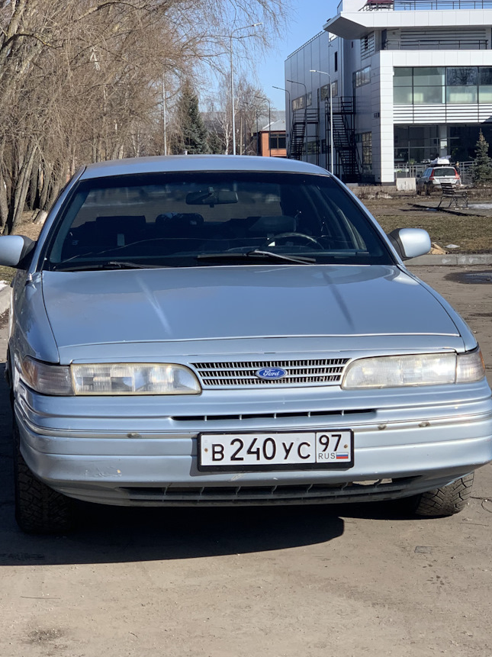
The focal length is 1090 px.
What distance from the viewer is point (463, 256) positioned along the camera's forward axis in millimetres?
18671

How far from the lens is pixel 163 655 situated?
11.4 feet

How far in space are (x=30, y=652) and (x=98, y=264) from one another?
2.09m

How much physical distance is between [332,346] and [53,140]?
25550 mm

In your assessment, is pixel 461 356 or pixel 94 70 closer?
pixel 461 356

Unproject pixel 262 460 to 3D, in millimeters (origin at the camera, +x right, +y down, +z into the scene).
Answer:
(56, 465, 3850)

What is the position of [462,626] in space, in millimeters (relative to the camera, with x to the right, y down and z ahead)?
(724, 997, 3668)

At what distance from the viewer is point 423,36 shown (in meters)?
76.8

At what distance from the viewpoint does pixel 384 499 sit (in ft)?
13.8

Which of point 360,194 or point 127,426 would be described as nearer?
point 127,426

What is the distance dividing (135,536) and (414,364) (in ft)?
4.68

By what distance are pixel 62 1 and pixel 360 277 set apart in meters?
18.5

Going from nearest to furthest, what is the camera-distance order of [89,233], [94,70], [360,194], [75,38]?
[89,233] < [75,38] < [94,70] < [360,194]

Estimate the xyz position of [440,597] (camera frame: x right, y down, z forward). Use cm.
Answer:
(70, 96, 393)

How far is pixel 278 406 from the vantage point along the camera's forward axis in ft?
12.7

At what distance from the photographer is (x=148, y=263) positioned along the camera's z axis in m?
5.11

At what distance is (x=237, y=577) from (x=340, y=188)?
2.53 meters

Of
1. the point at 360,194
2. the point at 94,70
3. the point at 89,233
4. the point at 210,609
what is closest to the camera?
the point at 210,609

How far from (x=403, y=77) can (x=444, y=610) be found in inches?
2912

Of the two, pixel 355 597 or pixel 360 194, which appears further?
pixel 360 194

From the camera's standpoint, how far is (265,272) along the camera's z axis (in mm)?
4908

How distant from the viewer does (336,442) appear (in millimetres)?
3898

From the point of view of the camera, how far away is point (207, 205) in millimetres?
5565
